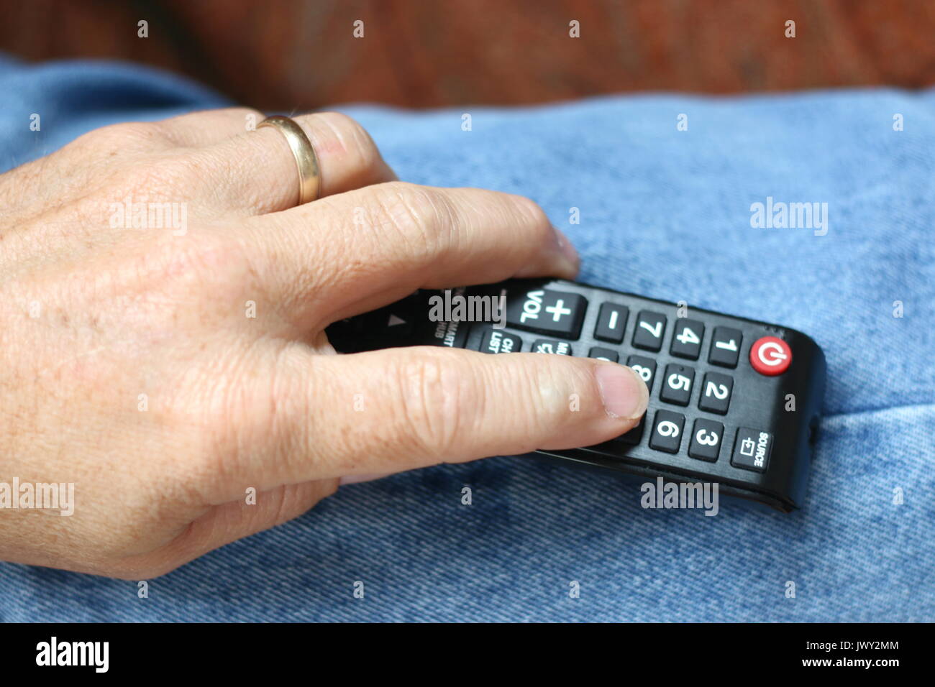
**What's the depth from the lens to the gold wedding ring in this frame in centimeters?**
28.1 cm

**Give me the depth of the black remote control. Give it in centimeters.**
28.7 cm

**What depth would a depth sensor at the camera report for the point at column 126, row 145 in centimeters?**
28.9 cm

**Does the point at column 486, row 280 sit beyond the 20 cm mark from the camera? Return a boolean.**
true

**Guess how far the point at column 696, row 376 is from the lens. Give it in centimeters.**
28.5 cm

